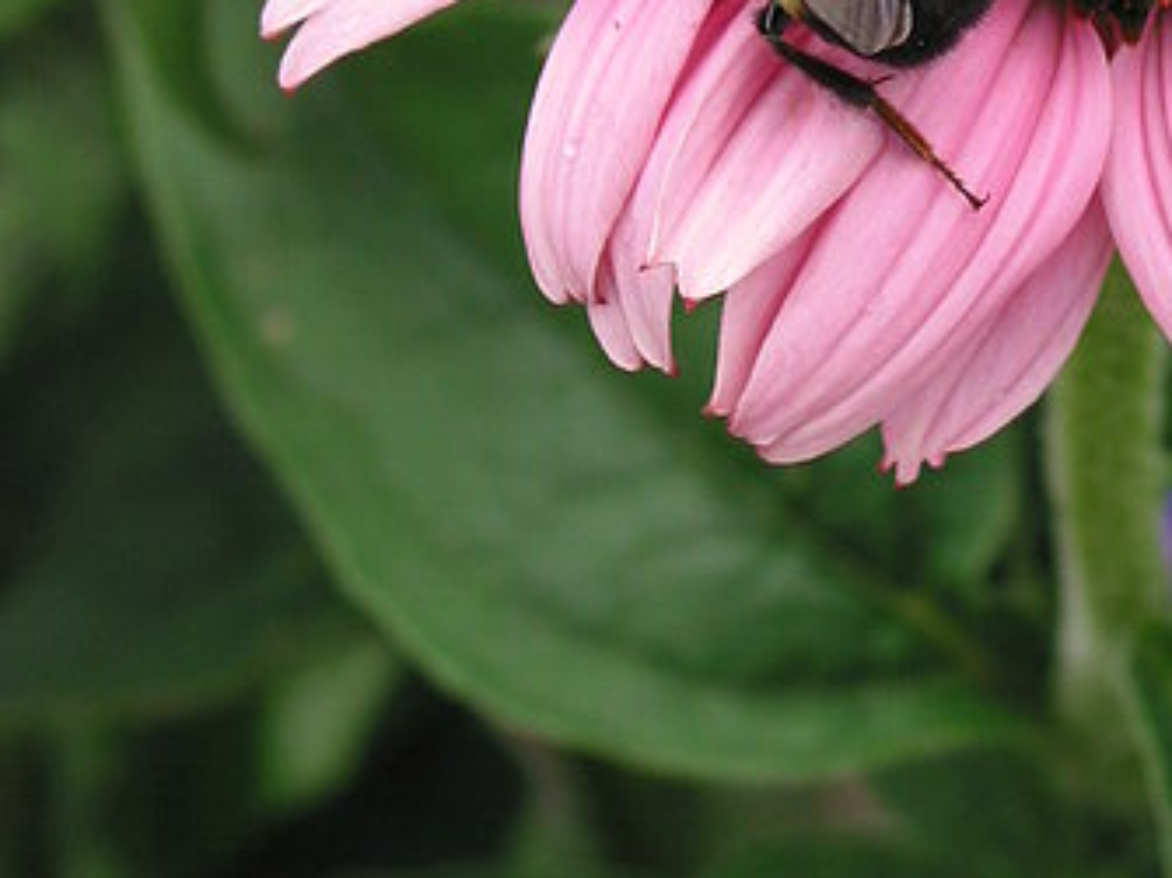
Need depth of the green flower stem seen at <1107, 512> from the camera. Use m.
0.261m.
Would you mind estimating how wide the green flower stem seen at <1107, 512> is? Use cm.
0.6cm.
